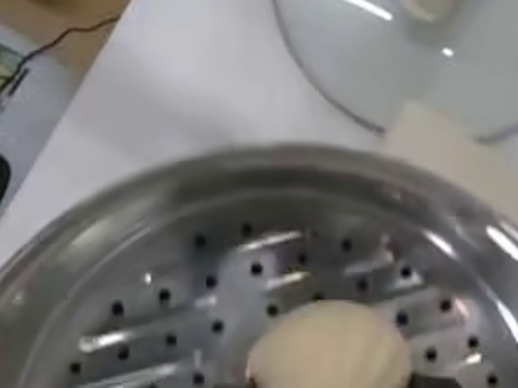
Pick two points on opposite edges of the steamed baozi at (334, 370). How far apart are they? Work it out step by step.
True size ≈ 6.8 cm
Opposite edges: (246, 375), (411, 366)
Apparent size = √((411 - 246)² + (375 - 366)²) = 165 px
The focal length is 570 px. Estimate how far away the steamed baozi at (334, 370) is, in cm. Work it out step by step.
Depth = focal length · true size / apparent size = 570 · 6.8 / 165 = 23.5 cm
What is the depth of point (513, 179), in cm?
46.2
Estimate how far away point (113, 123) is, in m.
0.430
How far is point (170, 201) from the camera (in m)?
0.275
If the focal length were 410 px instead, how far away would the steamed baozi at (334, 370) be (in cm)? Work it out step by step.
Depth = focal length · true size / apparent size = 410 · 6.8 / 165 = 16.9 cm
